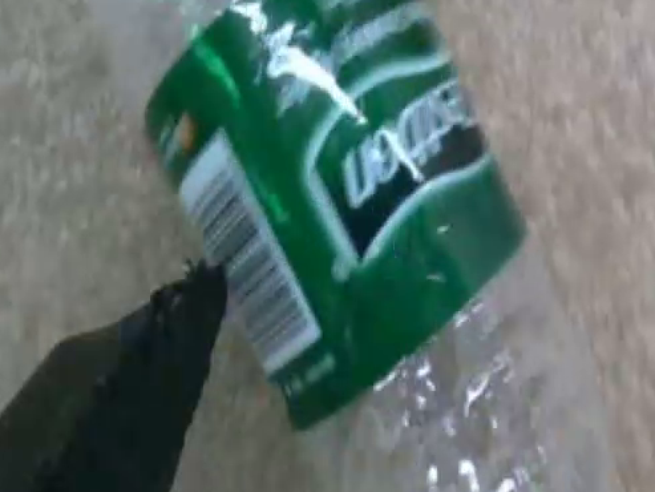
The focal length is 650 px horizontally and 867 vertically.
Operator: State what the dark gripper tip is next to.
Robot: It is next to the barcode on the bottle's label.
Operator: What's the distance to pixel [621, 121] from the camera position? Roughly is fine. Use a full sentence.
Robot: The distance from the camera to pixel [621, 121] comes out to 19 centimetres.
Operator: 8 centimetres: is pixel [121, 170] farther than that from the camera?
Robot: Yep
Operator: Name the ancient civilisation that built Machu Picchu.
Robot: The Inca.
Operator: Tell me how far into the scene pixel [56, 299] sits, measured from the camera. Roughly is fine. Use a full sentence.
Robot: Looking through the camera, pixel [56, 299] is about 15 centimetres away.
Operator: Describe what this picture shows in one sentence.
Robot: A blurry close-up shows a clear plastic bottle with a green label and a barcode lying on a beige, speckled surface, with a dark gripper tip beside it.
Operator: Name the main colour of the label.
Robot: Green.
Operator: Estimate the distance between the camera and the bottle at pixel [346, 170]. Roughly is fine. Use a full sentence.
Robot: In this image, the depth of the bottle at pixel [346, 170] is roughly 12 centimetres.
